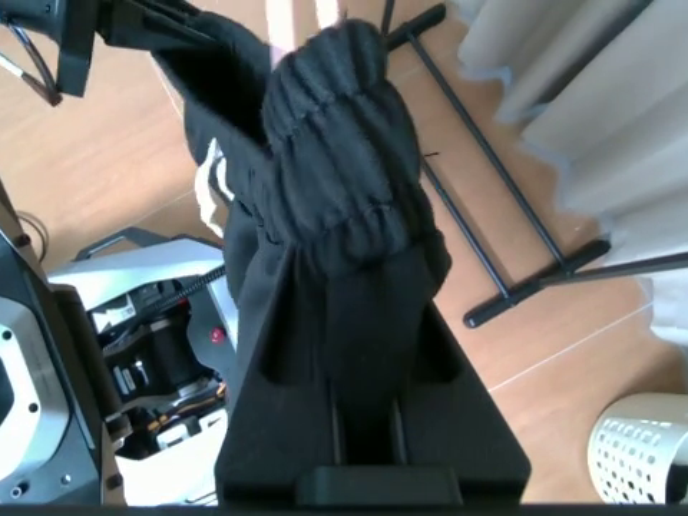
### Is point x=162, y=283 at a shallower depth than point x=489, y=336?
Yes.

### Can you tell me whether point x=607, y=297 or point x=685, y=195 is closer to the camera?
Point x=685, y=195.

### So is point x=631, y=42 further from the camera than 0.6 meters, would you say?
Yes.

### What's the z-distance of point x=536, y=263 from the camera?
1.24 meters.

